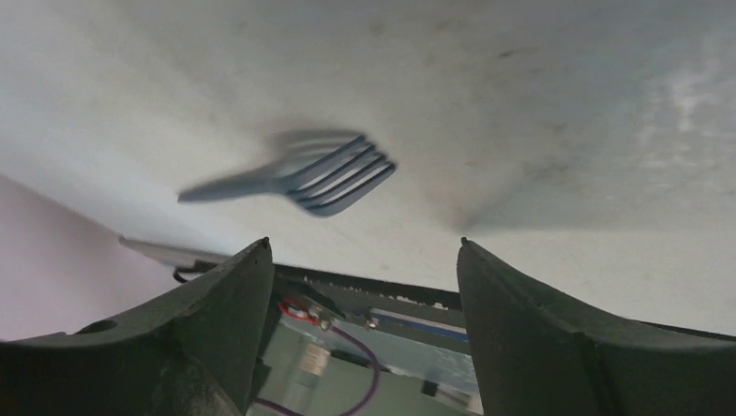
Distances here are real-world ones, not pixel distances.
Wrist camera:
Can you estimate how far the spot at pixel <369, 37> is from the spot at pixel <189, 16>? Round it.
0.05 metres
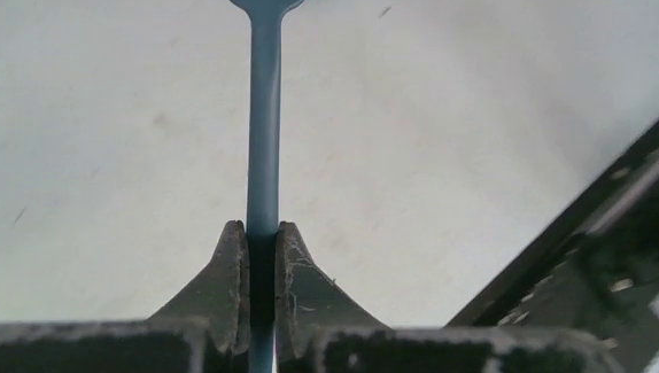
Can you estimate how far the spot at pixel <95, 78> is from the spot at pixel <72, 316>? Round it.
0.18 metres
